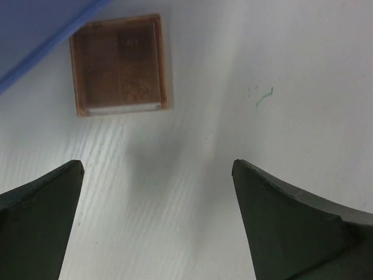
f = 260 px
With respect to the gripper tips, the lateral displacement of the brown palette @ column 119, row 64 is 0.028 metres left.
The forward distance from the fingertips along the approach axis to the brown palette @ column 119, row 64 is 0.082 metres.
